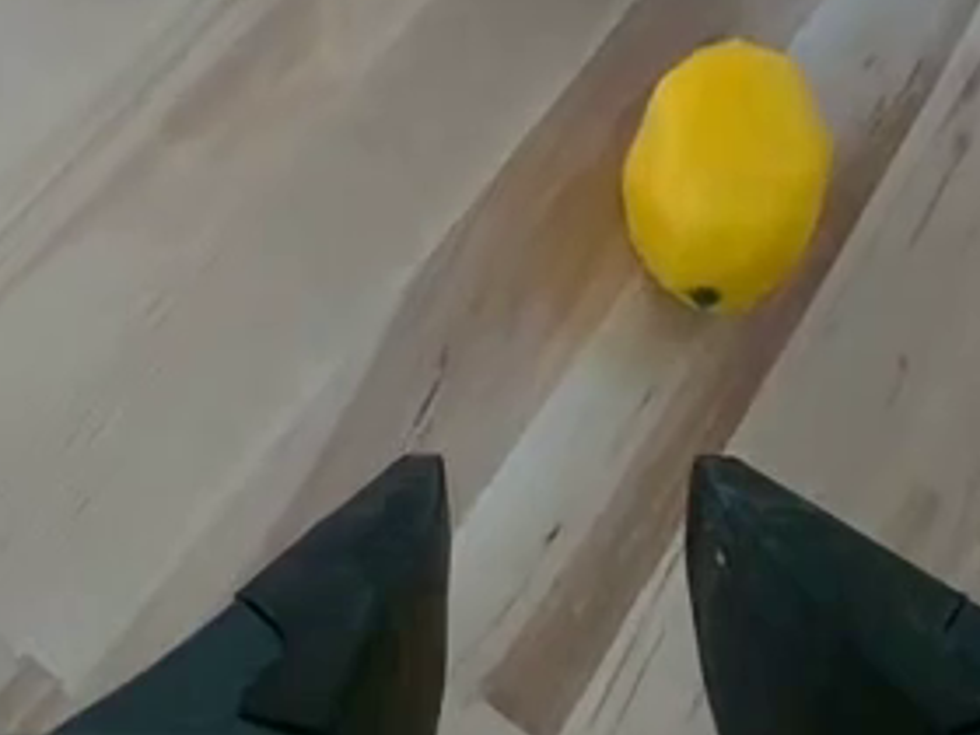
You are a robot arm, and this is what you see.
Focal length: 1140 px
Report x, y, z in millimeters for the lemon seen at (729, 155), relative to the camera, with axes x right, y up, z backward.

(57, 37, -257)

